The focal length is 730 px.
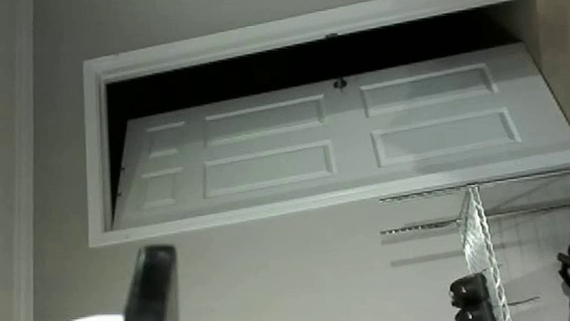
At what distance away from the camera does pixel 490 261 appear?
2529 millimetres

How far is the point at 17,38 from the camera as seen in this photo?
349.4 cm

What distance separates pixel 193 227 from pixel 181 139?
0.646m

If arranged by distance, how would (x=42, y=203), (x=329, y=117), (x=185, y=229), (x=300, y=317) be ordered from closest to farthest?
(x=300, y=317) → (x=185, y=229) → (x=42, y=203) → (x=329, y=117)

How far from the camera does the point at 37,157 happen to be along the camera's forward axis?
3375 mm

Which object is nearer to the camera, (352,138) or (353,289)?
(353,289)

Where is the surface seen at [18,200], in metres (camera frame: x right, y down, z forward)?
(-1.193, 0.178, 3.187)

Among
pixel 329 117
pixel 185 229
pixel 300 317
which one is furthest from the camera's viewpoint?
pixel 329 117

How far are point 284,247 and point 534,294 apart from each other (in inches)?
38.32

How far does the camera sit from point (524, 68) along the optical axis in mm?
3513

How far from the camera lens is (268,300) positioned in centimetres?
291.9

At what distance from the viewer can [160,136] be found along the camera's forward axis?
3.621 meters

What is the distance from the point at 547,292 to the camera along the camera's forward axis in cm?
274.4

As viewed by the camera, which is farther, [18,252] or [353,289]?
[18,252]

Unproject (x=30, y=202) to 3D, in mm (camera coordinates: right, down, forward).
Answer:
(-1164, 191, 3258)

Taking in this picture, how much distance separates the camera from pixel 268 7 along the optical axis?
3.439 metres

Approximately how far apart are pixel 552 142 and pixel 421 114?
578 millimetres

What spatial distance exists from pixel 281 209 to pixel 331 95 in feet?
2.623

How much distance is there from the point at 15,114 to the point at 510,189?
7.236 ft

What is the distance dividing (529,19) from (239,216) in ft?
5.454

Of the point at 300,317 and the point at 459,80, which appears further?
the point at 459,80

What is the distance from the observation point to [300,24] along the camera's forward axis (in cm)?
338.9

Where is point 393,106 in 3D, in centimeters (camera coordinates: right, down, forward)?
(50.5, -24.7, 347.0)
